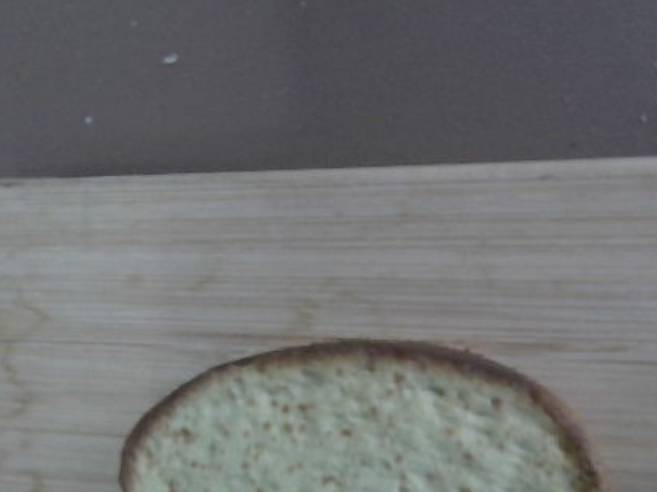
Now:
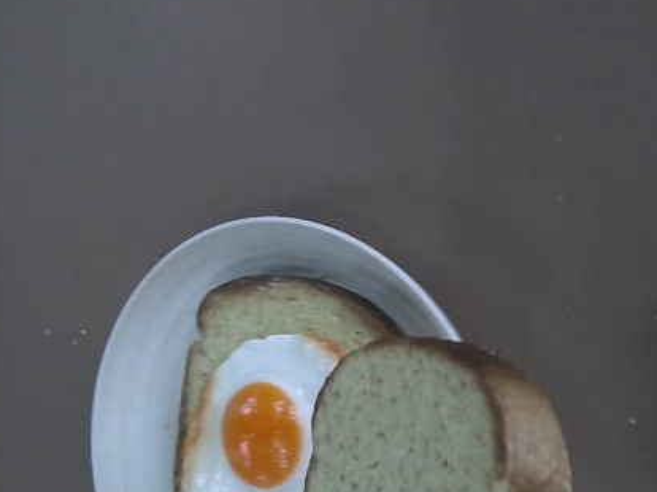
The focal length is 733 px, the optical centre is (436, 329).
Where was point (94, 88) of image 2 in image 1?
out of view
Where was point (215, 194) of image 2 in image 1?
out of view
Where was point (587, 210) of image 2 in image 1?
out of view
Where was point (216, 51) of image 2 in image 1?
out of view
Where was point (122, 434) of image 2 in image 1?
out of view
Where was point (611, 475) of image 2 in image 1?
out of view
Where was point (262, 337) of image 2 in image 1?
out of view
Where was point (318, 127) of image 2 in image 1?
out of view
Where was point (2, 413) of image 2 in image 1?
out of view
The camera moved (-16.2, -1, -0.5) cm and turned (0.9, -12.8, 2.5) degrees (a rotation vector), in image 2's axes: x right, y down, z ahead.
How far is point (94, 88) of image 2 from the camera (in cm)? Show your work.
Same point in image 1: out of view, so can't triangulate
Depth ≈ 36.2 cm
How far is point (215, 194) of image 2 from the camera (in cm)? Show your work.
Same point in image 1: out of view, so can't triangulate
Depth ≈ 32.9 cm
